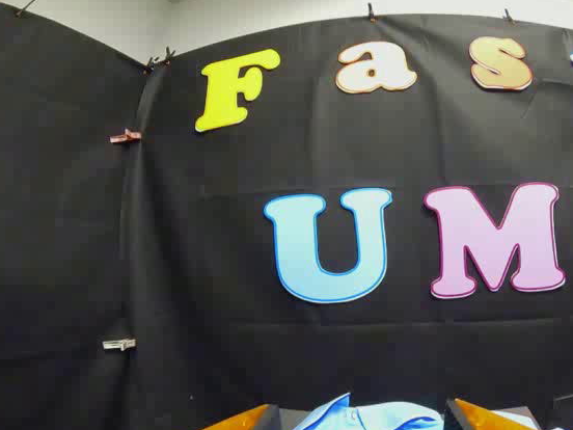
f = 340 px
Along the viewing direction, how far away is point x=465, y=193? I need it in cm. The depth is 78.0 centimeters.
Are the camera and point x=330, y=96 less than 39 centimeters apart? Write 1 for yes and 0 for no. 0
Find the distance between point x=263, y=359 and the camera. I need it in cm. Close to 87.5 centimeters.
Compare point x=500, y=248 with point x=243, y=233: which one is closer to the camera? Closer: point x=500, y=248
